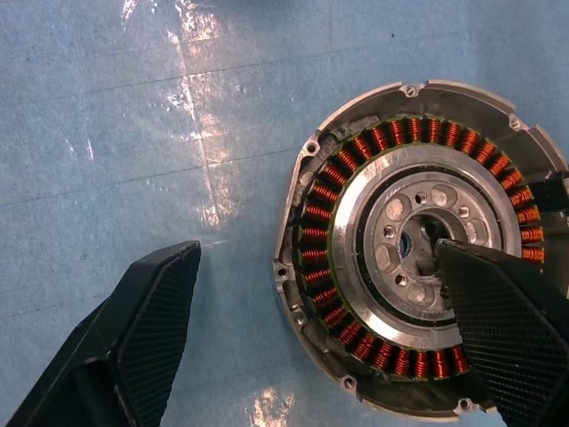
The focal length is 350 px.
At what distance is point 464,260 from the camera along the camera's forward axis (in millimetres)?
85

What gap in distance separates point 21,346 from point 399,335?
0.382 ft

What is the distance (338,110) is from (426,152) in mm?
29

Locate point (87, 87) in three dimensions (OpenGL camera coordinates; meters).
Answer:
(-0.066, 0.043, -0.118)

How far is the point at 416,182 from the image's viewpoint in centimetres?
10.4

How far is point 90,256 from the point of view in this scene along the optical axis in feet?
0.376

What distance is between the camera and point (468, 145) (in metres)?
0.107

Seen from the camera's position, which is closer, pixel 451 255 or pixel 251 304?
pixel 451 255

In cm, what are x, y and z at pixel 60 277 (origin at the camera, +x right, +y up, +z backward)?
(-7.1, -2.1, -11.3)

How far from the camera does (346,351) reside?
0.103 meters

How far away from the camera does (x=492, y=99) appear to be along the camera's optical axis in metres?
0.105

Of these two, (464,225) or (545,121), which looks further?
(545,121)

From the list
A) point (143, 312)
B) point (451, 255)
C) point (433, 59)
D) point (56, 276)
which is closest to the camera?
point (143, 312)

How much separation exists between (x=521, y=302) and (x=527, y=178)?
6.2cm

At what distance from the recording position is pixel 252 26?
12.9 centimetres

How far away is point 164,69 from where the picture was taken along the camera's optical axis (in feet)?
0.404

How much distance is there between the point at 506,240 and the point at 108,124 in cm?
13.4

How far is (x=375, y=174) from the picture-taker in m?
0.103

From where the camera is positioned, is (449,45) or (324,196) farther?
(449,45)

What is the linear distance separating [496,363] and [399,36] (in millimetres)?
119

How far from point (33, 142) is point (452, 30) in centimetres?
16.1

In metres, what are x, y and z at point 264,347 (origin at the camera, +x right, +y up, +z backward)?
(-0.005, -0.044, -0.116)

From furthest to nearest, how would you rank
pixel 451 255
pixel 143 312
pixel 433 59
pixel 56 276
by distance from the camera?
pixel 433 59 → pixel 56 276 → pixel 451 255 → pixel 143 312
